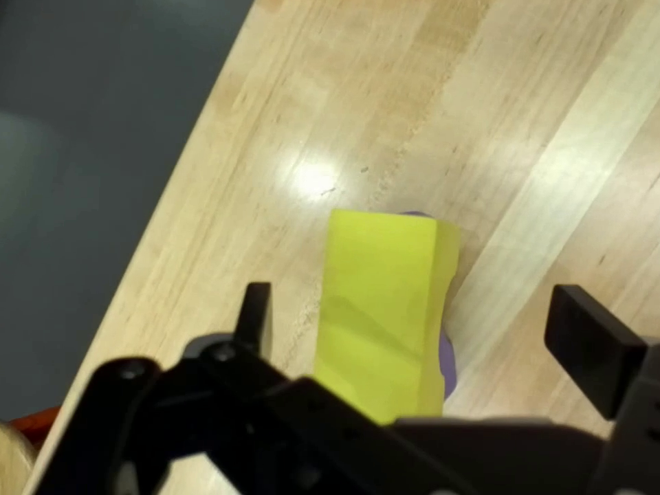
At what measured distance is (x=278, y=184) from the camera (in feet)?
0.905

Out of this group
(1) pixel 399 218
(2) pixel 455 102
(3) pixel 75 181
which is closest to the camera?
(1) pixel 399 218

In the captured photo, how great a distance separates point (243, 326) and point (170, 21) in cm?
182.4

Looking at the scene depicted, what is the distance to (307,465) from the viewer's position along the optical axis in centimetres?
8.5

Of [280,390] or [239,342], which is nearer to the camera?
[280,390]

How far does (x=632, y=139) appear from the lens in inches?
8.14

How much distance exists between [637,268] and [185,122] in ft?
5.269

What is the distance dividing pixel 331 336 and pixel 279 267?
0.107 m

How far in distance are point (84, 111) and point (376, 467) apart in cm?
207.1

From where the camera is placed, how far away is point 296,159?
272mm

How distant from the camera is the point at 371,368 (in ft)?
0.539

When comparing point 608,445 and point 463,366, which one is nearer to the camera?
point 608,445

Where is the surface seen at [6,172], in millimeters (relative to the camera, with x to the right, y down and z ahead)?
(-1318, -304, 2027)

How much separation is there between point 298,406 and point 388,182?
0.175 metres

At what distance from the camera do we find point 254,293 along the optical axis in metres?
0.144

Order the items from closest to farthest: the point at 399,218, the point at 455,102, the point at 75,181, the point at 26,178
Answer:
the point at 399,218
the point at 455,102
the point at 75,181
the point at 26,178

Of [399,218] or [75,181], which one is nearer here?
[399,218]

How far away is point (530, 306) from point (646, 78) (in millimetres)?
103

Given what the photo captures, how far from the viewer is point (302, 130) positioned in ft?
0.891

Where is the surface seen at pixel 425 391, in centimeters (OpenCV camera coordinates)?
(3.1, 4.7, 16.6)

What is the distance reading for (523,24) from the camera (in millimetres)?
227

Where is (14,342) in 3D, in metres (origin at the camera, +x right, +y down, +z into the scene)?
(-1.232, 0.373, 1.946)

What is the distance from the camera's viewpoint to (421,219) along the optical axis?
16.2 cm
